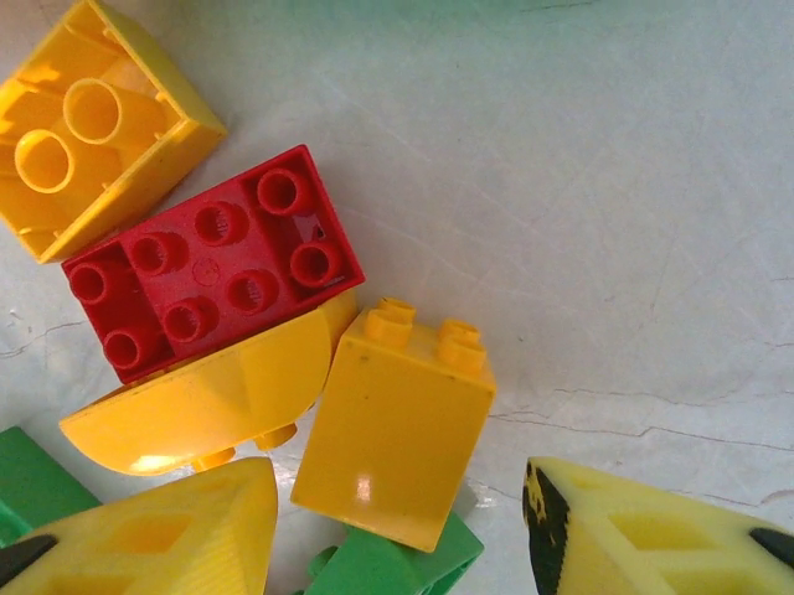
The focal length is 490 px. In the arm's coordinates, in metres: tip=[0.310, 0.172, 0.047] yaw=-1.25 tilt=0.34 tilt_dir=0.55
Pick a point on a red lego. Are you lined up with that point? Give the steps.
Red lego: at (249, 254)
Going straight down, the gripper lands at: (400, 472)
Offset right in the image ≈ -0.032 m
Offset up in the image ≈ 0.042 m
Image right, in the arm's axes = (cos(yaw), sin(yaw)) = (cos(-1.25), sin(-1.25)) = (0.315, -0.949)
Image up, in the arm's axes = (-sin(yaw), cos(yaw)) = (0.949, 0.315)
Move = offset right × image right + offset up × image up = -0.032 × (0.315, -0.949) + 0.042 × (0.949, 0.315) = (0.030, 0.044) m
Goal = tip + move = (0.310, 0.172) + (0.030, 0.044) = (0.340, 0.216) m
Distance to move = √(0.030² + 0.044²) = 0.053 m
Lined up (within 0.02 m)? 0.053 ≥ 0.02, so no
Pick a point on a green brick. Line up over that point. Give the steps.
Green brick: at (370, 564)
Going straight down, the gripper lands at: (400, 472)
Offset right in the image ≈ -0.006 m
Offset up in the image ≈ -0.022 m
Image right, in the arm's axes = (cos(yaw), sin(yaw)) = (cos(-1.25), sin(-1.25)) = (0.315, -0.949)
Image up, in the arm's axes = (-sin(yaw), cos(yaw)) = (0.949, 0.315)
Move = offset right × image right + offset up × image up = -0.006 × (0.315, -0.949) + (-0.022) × (0.949, 0.315) = (-0.023, -0.001) m
Goal = tip + move = (0.310, 0.172) + (-0.023, -0.001) = (0.287, 0.171) m
Distance to move = √((-0.023)² + (-0.001)²) = 0.023 m
Already lined up (within 0.02 m)? 0.023 ≥ 0.02, so no
